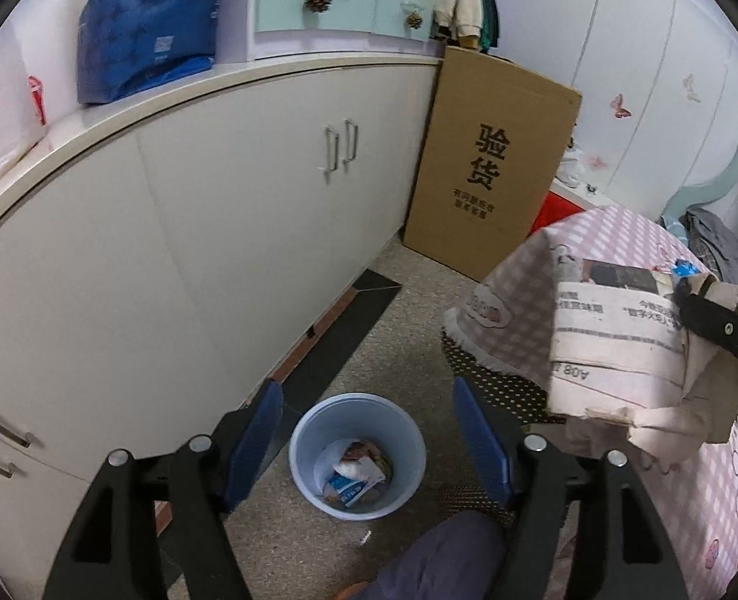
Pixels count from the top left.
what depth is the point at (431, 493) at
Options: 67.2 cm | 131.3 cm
67.2 cm
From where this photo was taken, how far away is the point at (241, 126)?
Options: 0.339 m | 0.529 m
0.339 m
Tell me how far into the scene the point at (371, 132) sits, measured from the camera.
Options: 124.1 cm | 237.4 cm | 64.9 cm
64.9 cm
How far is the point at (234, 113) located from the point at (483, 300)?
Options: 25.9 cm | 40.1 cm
40.1 cm
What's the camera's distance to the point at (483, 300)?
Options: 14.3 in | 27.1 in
14.3 in
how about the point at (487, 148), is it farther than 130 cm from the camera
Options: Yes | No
No
